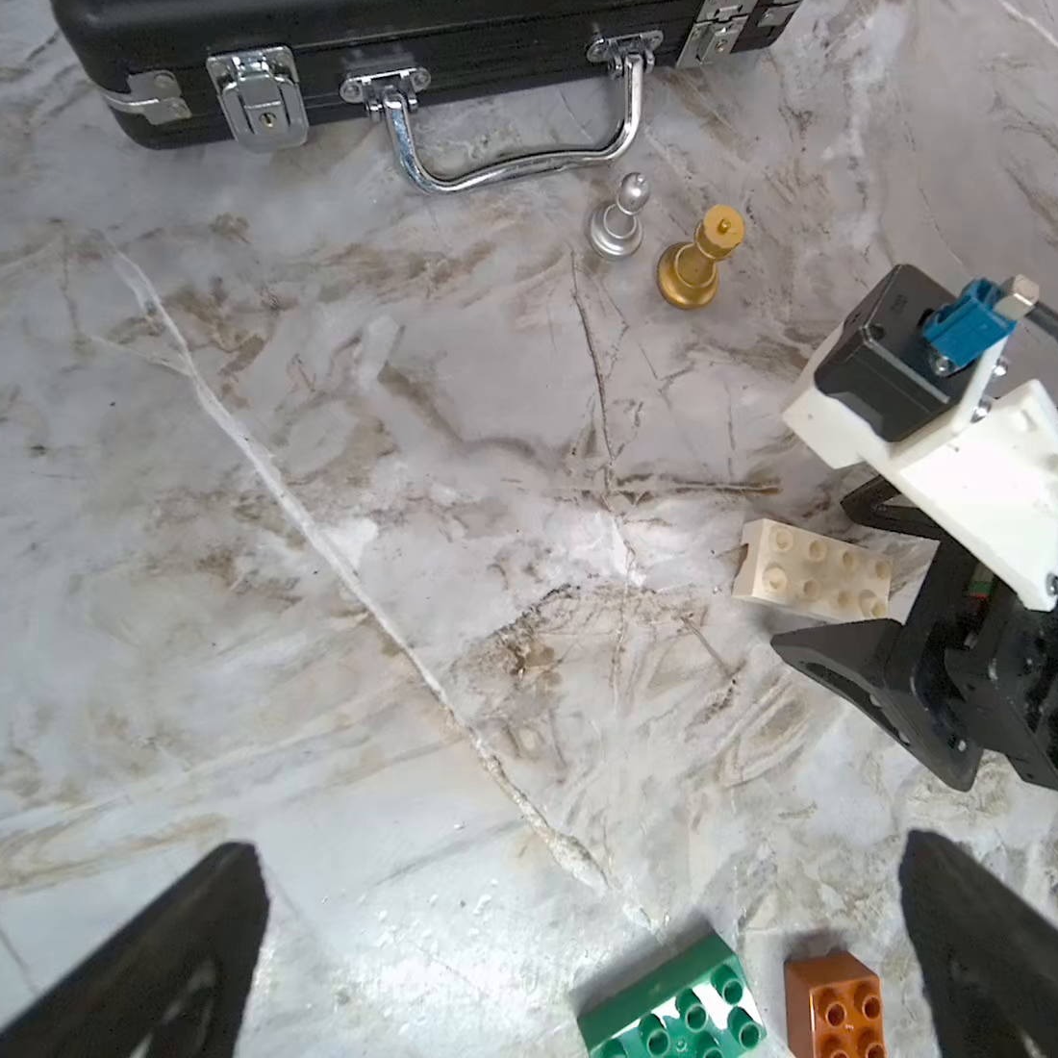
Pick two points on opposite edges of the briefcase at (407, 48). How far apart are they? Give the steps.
True size ≈ 28.3 cm
Endpoints: (71, 48), (764, 48)
Size in pixels = 764 − 71 = 693 px
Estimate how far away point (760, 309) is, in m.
0.31
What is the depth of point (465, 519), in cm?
26.6
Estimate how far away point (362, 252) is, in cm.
27.2
